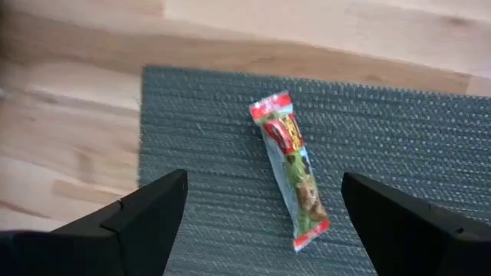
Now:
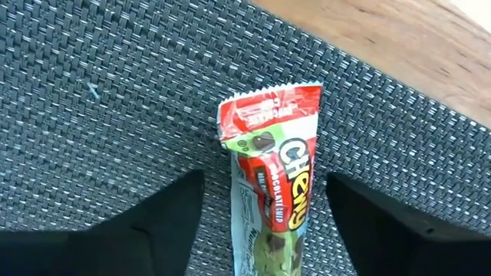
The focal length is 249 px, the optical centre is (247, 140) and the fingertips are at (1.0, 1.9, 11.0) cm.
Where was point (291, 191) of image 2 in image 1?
[289, 134]
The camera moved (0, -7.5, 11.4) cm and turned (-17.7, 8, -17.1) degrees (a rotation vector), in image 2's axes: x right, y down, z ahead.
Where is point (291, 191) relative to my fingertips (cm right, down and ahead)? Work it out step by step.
In image 1: (289, 134)
Lens distortion: small
Corrected for the turn = (289, 134) rotated by (17.7, -8, 17.1) degrees = (267, 64)
Parallax in y = 64 - 191 = -127 px
Pixels from centre = 64 - 140 = -76 px
Depth = (focal length * move down - pixels from centre * move ahead) / parallax = (249 * (-7.5) - (-76) * 11.4) / (-127) = (-1867.5 - (-866.4)) / (-127) = -1001.1 / (-127) = 7.9 cm
Right of the camera = (x - centre x) * depth / focal length = (291 - 247) * 7.9 / 249 = 1.4 cm
Down from the camera = (y - centre y) * depth / focal length = (191 - 140) * 7.9 / 249 = 1.6 cm
From the fingertips = (right, down, depth) - fingertips = (1.4, 1.6, 7.9) - (1.0, 1.9, 11.0) = (0.4, -0.3, -3.1) cm
Between the fingers? maybe
